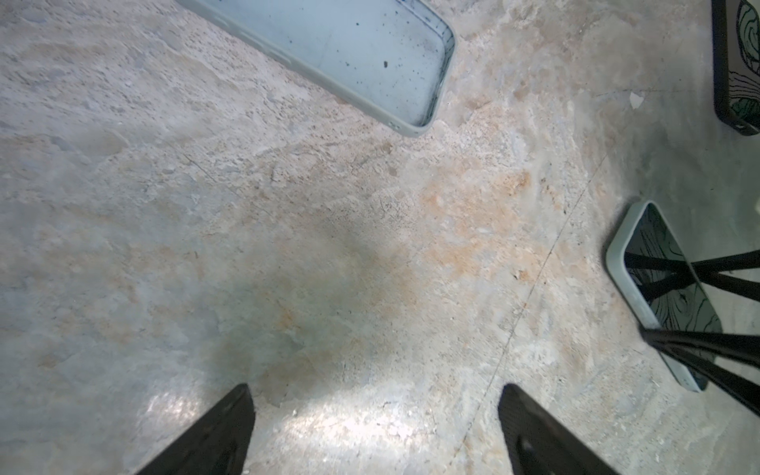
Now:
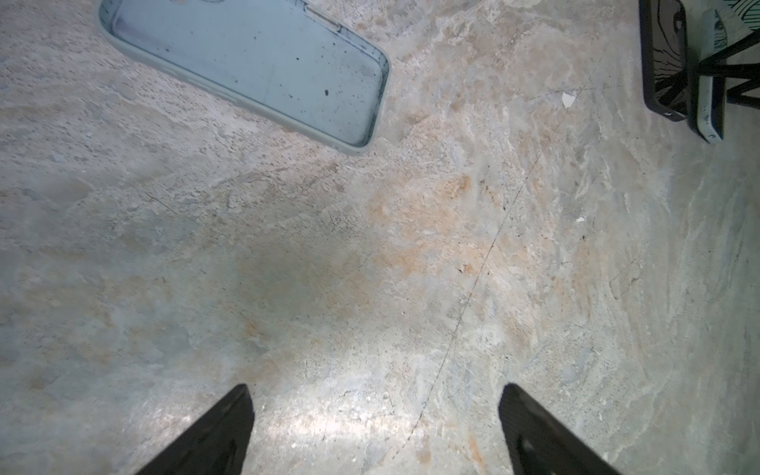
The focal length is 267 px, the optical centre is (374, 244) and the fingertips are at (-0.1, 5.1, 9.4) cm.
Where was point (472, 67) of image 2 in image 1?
[537, 55]
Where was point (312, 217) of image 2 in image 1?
[361, 200]
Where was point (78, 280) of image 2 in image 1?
[103, 246]
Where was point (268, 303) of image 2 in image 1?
[308, 293]
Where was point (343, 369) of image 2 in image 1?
[384, 377]
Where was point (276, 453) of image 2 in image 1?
[305, 466]
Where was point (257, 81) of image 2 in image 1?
[313, 44]
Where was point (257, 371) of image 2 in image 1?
[291, 370]
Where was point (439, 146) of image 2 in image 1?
[499, 136]
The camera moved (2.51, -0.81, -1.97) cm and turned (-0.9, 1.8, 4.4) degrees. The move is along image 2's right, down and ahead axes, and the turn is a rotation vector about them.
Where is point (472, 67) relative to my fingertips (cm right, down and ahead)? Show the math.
In image 1: (537, 55)
Lens distortion: small
With the camera's turn undone = (537, 55) rotated by (0.9, -1.8, -4.4) degrees = (513, 40)
Shift in x = 513 - 472 = 41 px
Pixels from centre = 513 - 374 = 139 px
Depth = (focal length * move right - pixels from centre * move ahead) / shift = (267 * 2.51 - 139 * (-1.97)) / 41 = (670.17 - (-273.83)) / 41 = 944 / 41 = 23.0 cm
Right of the camera: about 8.4 cm
Down from the camera: about -14.3 cm
Offset = (right, down, depth) - fingertips = (8.4, -14.3, 23.0) - (-0.1, 5.1, 9.4) = (8.5, -19.4, 13.6) cm
Is that point where the fingertips would close? no
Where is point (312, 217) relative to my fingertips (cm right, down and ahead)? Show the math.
In image 1: (361, 200)
Lens distortion: small
With the camera's turn undone = (361, 200) rotated by (0.9, -1.8, -4.4) degrees = (349, 197)
Shift in x = 349 - 312 = 37 px
Pixels from centre = 349 - 374 = -25 px
Depth = (focal length * move right - pixels from centre * move ahead) / shift = (267 * 2.51 - (-25) * (-1.97)) / 37 = (670.17 - 49.25) / 37 = 620.92 / 37 = 16.8 cm
Right of the camera = (x - centre x) * depth / focal length = (312 - 374) * 16.8 / 267 = -3.9 cm
Down from the camera = (y - centre y) * depth / focal length = (217 - 244) * 16.8 / 267 = -1.7 cm
Offset = (right, down, depth) - fingertips = (-3.9, -1.7, 16.8) - (-0.1, 5.1, 9.4) = (-3.8, -6.8, 7.4) cm
Is that point where the fingertips would close? no
